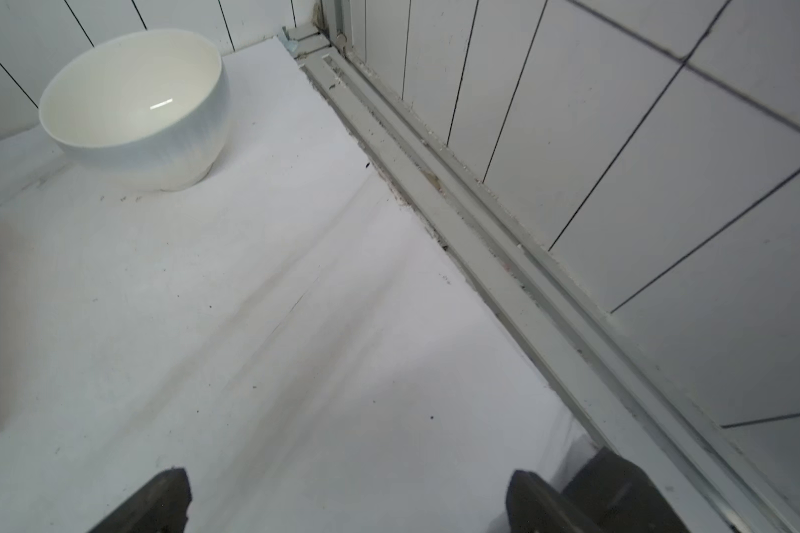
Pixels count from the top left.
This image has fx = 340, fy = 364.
[request] width of the white bowl?
[reply] 12.0 centimeters.
[request] How far does the wall rail lie from the point of view of this shot?
[reply] 23.2 centimeters.
